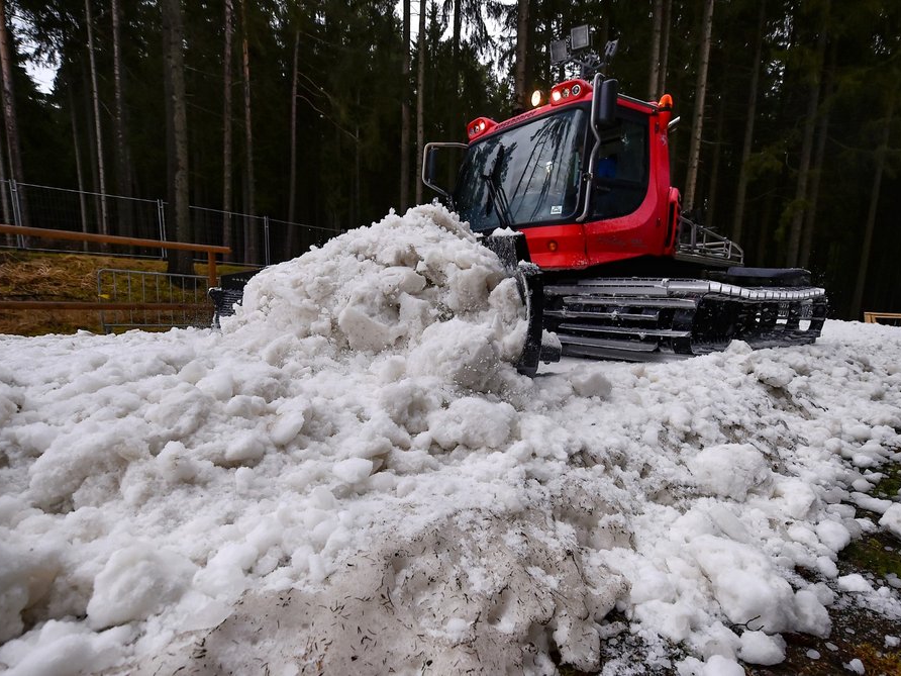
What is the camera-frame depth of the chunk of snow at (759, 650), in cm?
126.8
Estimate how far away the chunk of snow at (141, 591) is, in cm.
122.5
